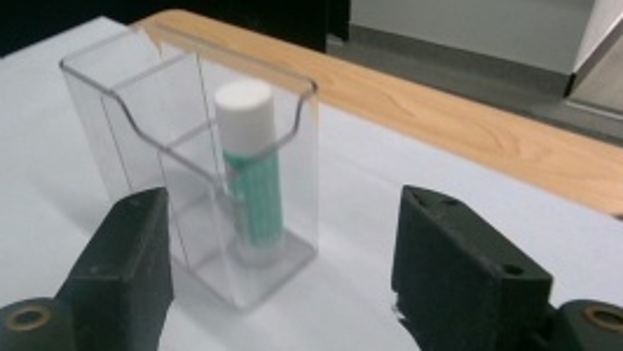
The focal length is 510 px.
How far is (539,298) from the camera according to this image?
75 millimetres

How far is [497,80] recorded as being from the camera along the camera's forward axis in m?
1.783

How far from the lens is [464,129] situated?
401mm

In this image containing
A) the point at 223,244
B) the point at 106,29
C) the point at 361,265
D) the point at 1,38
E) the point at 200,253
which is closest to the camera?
the point at 223,244

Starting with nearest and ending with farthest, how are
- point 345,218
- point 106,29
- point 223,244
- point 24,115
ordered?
1. point 223,244
2. point 345,218
3. point 24,115
4. point 106,29

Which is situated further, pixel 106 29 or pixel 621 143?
pixel 621 143

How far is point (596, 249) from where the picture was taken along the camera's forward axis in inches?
10.64

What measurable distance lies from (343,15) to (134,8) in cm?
101.8

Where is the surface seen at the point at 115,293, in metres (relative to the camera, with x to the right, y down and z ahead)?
(-0.028, 0.017, 0.069)

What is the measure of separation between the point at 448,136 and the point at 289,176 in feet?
0.695

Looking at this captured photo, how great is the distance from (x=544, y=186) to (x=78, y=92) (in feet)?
0.944

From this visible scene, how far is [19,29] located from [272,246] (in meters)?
0.992

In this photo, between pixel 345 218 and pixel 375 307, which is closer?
pixel 375 307

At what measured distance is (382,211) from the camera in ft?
0.966

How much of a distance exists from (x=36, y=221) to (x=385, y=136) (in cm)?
23.4

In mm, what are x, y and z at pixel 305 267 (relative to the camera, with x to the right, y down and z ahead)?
(-4, 48, 262)

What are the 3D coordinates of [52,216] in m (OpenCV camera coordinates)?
(-0.163, 0.026, 0.300)

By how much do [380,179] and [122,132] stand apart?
158 millimetres

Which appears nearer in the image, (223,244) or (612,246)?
(223,244)

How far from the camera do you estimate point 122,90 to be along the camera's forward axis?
9.46 inches

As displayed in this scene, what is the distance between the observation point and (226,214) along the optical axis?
0.658 ft

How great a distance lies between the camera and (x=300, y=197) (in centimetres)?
22.9

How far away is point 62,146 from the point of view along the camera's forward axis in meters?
0.363
